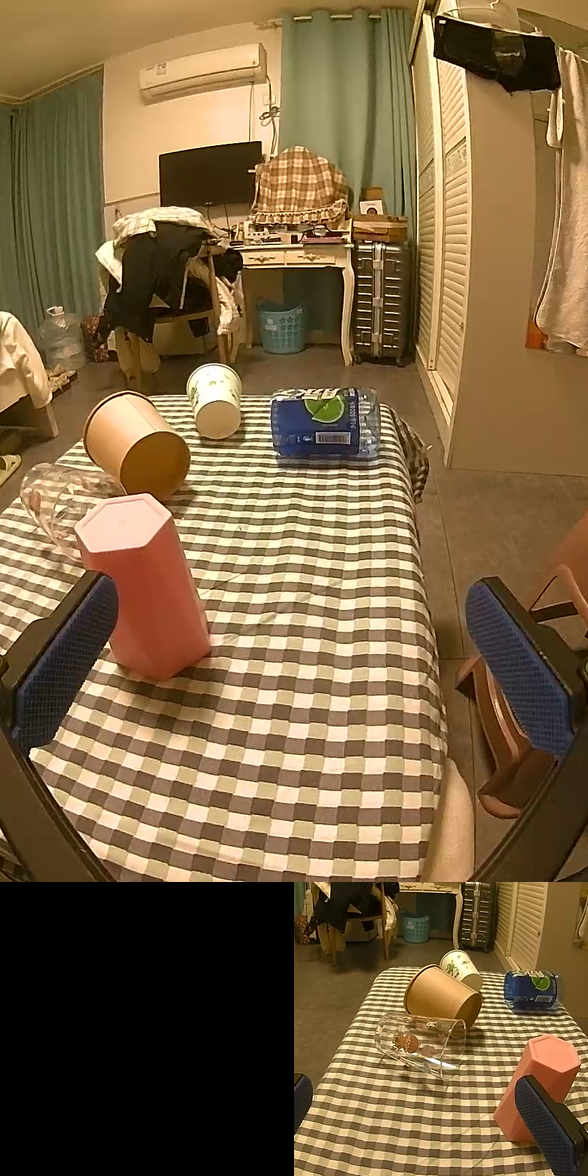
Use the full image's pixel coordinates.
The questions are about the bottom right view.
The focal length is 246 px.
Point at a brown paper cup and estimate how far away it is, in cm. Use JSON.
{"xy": [442, 999], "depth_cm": 33.5}
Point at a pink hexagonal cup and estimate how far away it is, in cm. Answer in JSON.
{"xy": [547, 1065], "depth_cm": 17.0}
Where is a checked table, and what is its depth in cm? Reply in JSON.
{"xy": [414, 1132], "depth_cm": 22.2}
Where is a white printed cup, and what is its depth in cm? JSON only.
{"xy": [460, 969], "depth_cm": 46.5}
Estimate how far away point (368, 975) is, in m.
1.88
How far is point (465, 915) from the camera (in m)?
2.27
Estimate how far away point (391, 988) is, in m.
0.50
